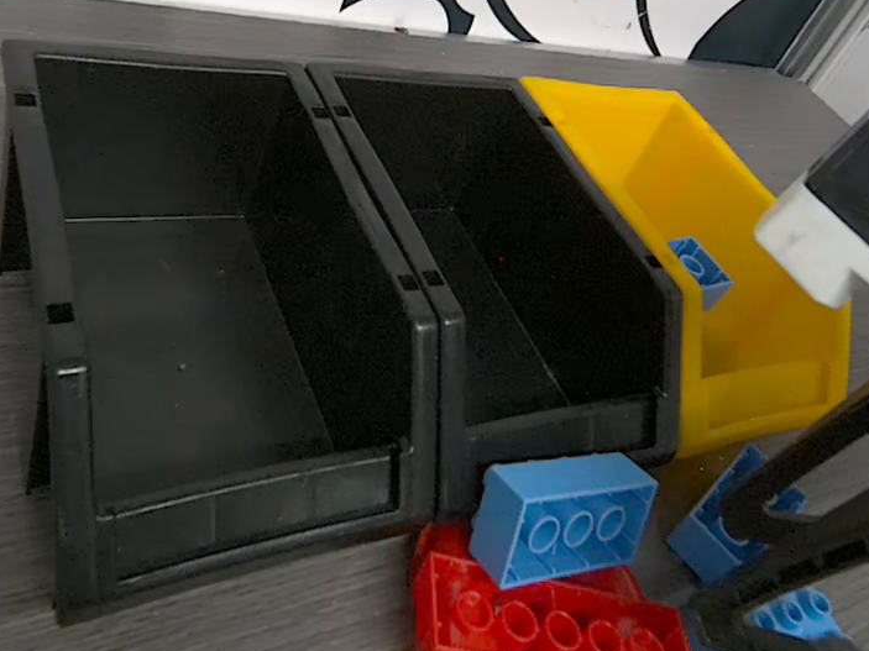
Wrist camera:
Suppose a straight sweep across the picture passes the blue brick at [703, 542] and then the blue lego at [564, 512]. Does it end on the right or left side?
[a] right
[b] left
b
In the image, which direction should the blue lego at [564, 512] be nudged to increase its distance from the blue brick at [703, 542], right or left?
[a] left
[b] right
a
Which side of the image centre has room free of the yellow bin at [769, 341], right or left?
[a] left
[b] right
a
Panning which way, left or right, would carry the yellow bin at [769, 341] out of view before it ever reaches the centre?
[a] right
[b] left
b
